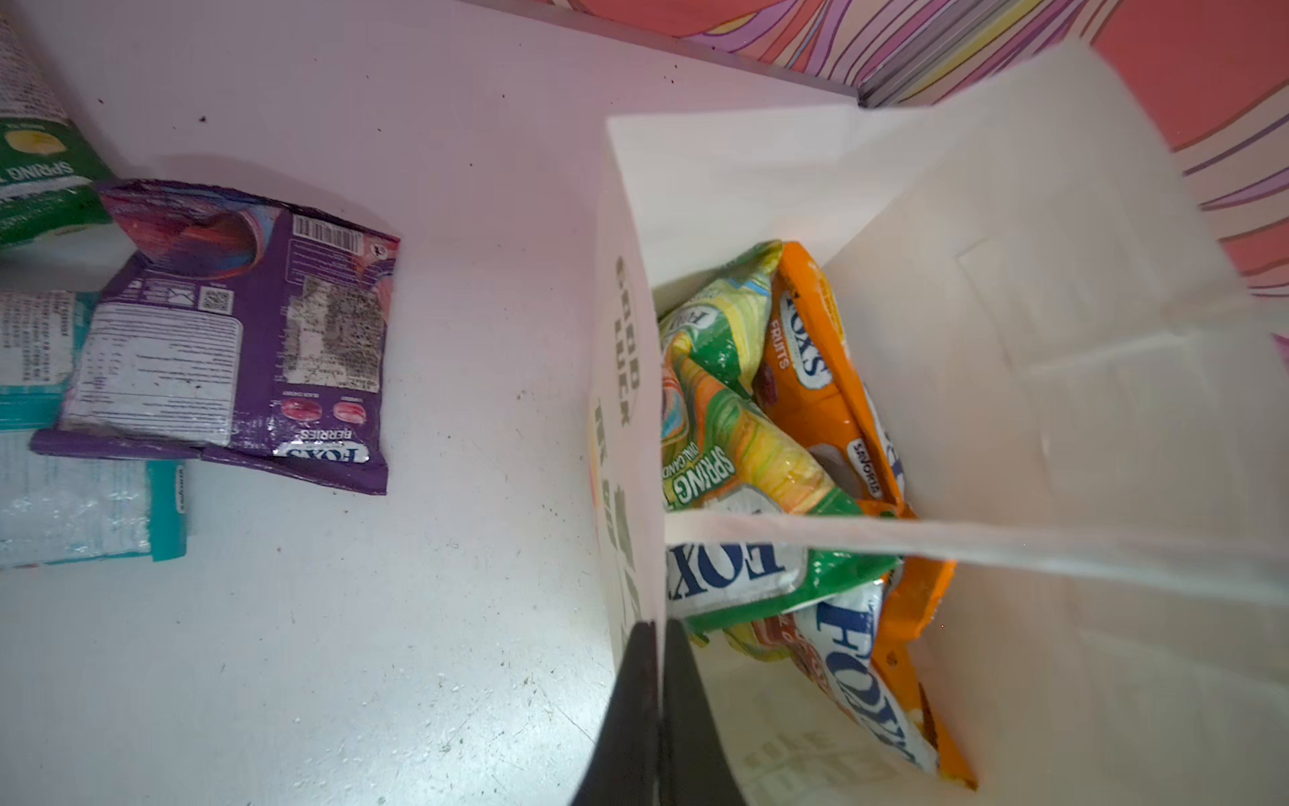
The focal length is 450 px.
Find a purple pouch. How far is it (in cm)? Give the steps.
Position in the image: (235, 345)
Opposite edges: (209, 460), (242, 193)
Span in pixels = √((242 - 209)² + (460 - 193)²) = 269 px
True span ≈ 13.5 cm
Distance = focal length · true span / span in pixels = 450 · 13.5 / 269 = 22.6 cm
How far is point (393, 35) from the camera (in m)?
0.331
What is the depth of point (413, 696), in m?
0.277
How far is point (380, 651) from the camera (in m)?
0.273
